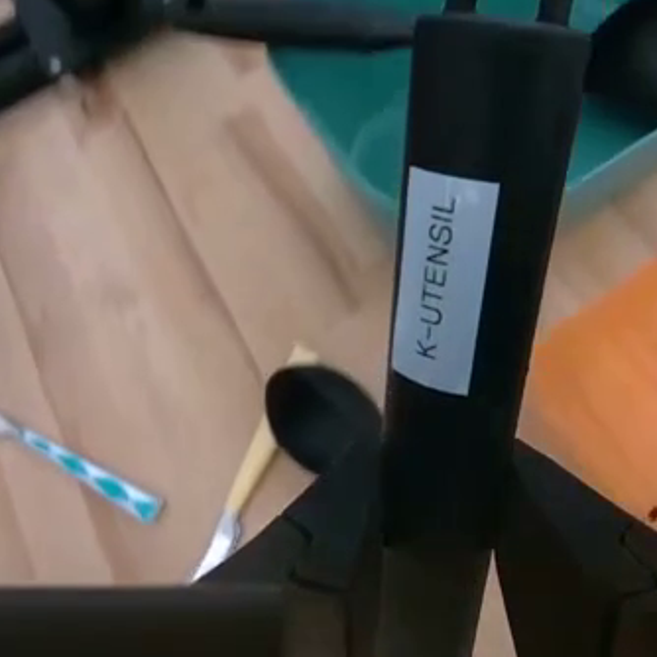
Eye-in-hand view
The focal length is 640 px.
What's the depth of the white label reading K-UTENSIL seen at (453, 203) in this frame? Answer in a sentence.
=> The white label reading K-UTENSIL seen at (453, 203) has a depth from the camera of 7.6 cm.
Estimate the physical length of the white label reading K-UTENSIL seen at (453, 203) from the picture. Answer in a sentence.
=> Measured along its longest side, the white label reading K-UTENSIL seen at (453, 203) is about 2.7 cm.
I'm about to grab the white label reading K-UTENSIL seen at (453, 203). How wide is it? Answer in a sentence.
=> The span of the white label reading K-UTENSIL seen at (453, 203) from edge to edge is 1.1 cm.
